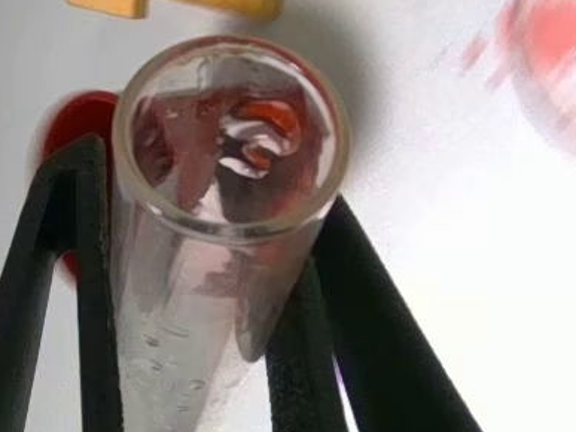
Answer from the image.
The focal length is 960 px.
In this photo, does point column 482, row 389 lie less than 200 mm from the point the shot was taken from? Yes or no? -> No.
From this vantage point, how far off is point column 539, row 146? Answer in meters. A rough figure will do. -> Approximately 0.35 m.
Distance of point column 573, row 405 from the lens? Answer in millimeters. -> Approximately 360 mm.
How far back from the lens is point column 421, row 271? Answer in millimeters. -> Approximately 382 mm.
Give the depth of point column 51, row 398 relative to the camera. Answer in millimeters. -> Approximately 541 mm.
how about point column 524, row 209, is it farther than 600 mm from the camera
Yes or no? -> No.
